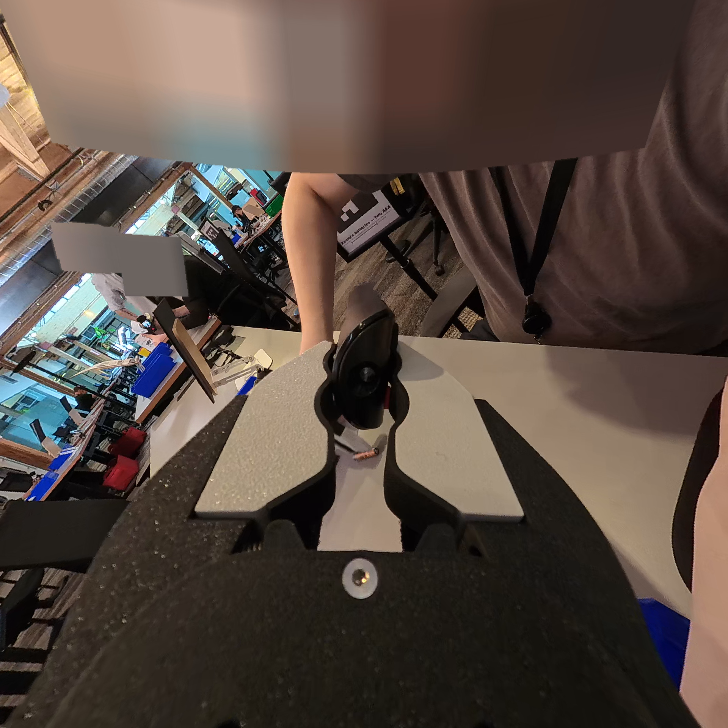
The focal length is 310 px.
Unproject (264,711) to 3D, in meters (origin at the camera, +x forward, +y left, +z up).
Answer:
(0.037, 0.012, -0.042)

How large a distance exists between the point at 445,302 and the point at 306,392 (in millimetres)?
693

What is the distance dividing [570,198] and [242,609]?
0.35 meters

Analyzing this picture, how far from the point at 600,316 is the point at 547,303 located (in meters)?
0.05

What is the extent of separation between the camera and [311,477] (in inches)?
2.74

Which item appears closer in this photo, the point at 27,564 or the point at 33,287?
the point at 27,564

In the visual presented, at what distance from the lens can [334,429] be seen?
0.40 m

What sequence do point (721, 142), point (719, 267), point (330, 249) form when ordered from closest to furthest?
point (721, 142), point (719, 267), point (330, 249)

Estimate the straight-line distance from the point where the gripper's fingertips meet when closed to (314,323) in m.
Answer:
0.31

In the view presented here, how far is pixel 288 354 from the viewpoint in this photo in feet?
3.23

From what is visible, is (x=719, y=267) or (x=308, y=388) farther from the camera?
(x=719, y=267)

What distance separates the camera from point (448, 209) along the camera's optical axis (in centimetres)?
35.8

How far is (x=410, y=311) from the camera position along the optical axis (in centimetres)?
196.7

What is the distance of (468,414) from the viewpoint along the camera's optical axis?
0.291ft

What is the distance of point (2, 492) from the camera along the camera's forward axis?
3.83m

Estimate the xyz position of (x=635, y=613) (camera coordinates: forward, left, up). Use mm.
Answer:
(50, -44, -40)

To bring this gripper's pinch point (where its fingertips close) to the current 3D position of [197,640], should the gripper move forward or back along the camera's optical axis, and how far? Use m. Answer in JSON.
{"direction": "back", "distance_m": 0.102}

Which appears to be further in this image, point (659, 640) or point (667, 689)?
point (659, 640)

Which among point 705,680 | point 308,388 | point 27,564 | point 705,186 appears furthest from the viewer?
point 27,564

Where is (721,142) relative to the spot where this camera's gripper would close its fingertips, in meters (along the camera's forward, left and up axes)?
(0.053, -0.231, 0.135)

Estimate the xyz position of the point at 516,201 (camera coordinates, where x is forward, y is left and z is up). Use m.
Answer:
(0.306, -0.153, 0.163)

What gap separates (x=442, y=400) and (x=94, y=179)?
22.076 ft

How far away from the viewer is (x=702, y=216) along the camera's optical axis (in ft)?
0.76

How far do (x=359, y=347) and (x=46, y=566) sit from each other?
1526 mm

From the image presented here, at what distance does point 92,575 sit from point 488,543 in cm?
7.0

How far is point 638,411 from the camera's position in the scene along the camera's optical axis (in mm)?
267

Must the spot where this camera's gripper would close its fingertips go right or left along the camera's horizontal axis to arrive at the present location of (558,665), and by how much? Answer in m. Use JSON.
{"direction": "right", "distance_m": 0.027}
